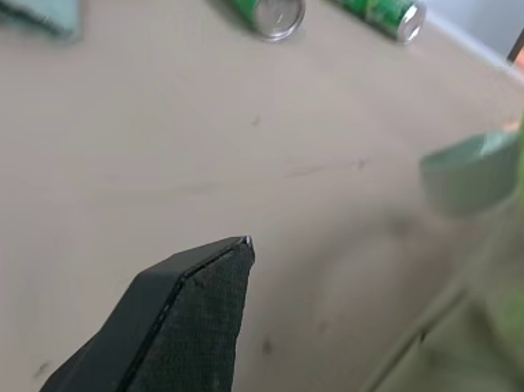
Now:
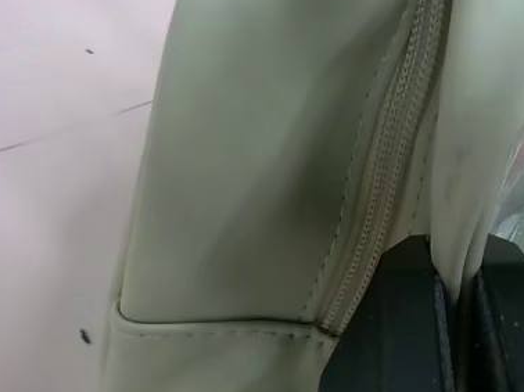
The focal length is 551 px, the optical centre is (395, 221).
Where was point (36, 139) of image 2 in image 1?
[223, 183]
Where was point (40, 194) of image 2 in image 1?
[229, 227]
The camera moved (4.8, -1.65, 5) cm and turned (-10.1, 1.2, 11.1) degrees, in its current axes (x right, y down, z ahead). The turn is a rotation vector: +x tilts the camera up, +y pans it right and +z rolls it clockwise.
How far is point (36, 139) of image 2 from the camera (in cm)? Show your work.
Same point in image 1: (223, 183)
Lens distortion: small
Corrected for the turn = (223, 183) rotated by (10.1, -1.2, -11.1) degrees = (192, 120)
Parallax in x = 192 - 36 = 156 px
Pixels from centre = 192 - 395 = -203 px
Depth = (focal length · move right - pixels from centre · move ahead) / parallax = (551 · 4.8 - (-203) · 5) / 156 = (2644.8 - (-1015)) / 156 = 3659.8 / 156 = 23.5 cm
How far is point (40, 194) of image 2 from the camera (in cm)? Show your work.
Same point in image 1: (229, 227)
Lens distortion: small
Corrected for the turn = (229, 227) rotated by (10.1, -1.2, -11.1) degrees = (210, 163)
Parallax in x = 210 - 40 = 170 px
Pixels from centre = 210 - 395 = -185 px
Depth = (focal length · move right - pixels from centre · move ahead) / parallax = (551 · 4.8 - (-185) · 5) / 170 = (2644.8 - (-925)) / 170 = 3569.8 / 170 = 21.0 cm
